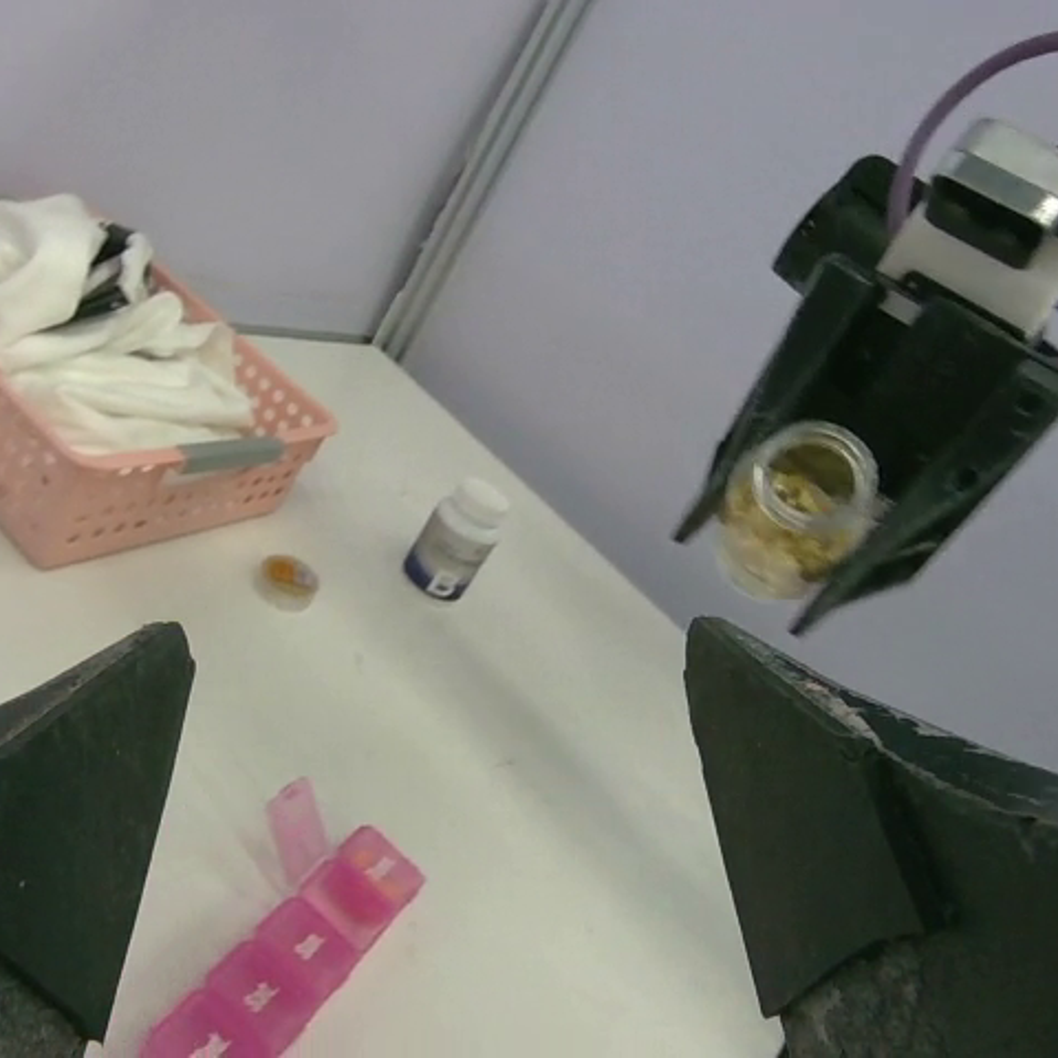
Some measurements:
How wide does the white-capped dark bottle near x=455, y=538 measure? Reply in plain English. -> That'd be about 0.051 metres.
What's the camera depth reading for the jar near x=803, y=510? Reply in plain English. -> 0.314 metres, roughly.
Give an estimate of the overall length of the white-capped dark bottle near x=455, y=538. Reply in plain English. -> 0.088 metres.
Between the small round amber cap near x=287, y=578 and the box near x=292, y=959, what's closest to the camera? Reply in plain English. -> It looks like the box is nearer.
